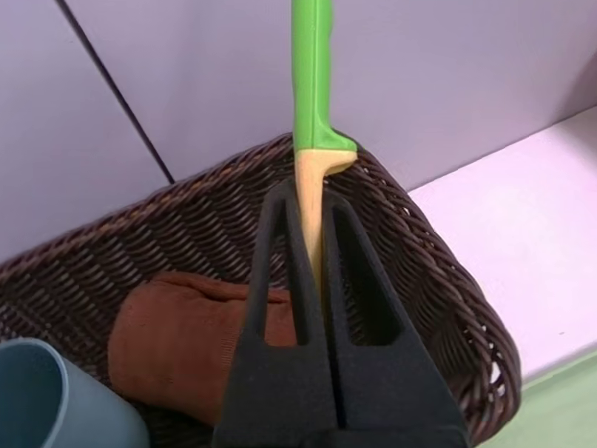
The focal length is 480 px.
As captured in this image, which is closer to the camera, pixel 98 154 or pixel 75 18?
pixel 75 18

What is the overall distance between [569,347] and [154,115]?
10.99 inches

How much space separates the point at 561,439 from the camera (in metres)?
0.265

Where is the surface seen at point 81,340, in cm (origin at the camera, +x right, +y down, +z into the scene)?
(-15.7, 8.4, 33.5)

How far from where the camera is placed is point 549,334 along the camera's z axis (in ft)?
0.995

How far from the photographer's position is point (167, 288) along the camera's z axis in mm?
297

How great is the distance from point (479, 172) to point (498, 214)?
1.78 inches

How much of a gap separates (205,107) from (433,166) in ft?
0.667

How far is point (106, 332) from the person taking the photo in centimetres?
33.8

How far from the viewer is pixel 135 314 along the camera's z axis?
0.284m

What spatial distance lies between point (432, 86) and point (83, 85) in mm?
224

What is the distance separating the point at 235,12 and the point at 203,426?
0.802ft

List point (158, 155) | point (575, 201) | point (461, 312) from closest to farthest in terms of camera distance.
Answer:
1. point (461, 312)
2. point (158, 155)
3. point (575, 201)

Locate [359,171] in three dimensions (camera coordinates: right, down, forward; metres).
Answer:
(0.035, -0.030, 0.278)

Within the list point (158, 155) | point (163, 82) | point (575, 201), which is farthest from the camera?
point (575, 201)

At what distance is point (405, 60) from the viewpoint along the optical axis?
30.6 centimetres

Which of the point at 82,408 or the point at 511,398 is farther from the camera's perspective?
the point at 82,408

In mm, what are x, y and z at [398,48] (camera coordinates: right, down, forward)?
(61, -109, 297)

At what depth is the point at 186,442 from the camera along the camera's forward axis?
294mm

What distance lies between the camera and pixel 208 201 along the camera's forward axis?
1.001 feet

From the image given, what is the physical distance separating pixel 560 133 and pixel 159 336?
0.350 m

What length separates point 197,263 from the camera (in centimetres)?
33.1

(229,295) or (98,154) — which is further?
(229,295)
